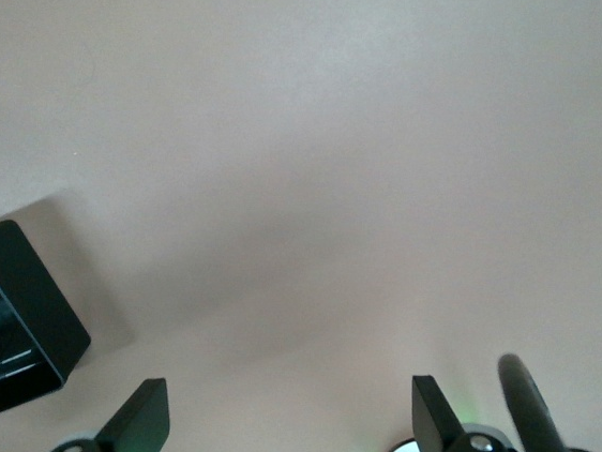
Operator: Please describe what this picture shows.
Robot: The picture shows a mostly bare, pale surface with soft shadows, a dark angular object at the left edge, and dark gripper parts along the bottom.
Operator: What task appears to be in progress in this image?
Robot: No particular task is evident, as the gripper does not appear to be holding anything.
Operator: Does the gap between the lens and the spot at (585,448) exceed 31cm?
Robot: yes
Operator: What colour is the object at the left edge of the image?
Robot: The object at the left edge is black.
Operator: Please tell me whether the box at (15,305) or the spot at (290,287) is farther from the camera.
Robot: spot at (290,287)
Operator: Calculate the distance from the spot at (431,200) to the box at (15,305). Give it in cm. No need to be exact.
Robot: 56
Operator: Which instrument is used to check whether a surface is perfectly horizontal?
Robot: A spirit level.
